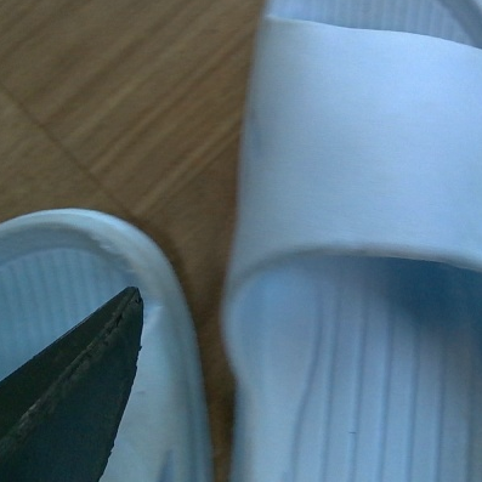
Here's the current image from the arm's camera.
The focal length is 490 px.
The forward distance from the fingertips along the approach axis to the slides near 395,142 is 32 mm.
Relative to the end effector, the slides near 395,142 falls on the right.
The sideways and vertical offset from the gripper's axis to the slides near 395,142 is 14 mm right and 23 mm up.
